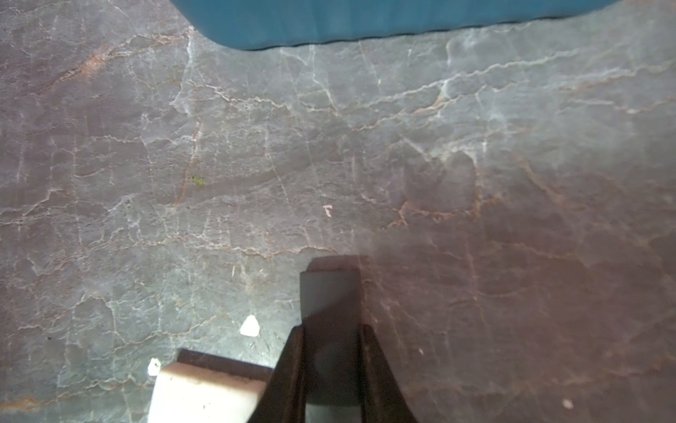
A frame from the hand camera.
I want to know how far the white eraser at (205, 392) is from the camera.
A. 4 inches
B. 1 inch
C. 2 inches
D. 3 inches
A
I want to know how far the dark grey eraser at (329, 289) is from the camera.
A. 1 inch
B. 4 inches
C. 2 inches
B
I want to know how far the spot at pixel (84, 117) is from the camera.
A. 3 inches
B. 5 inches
B
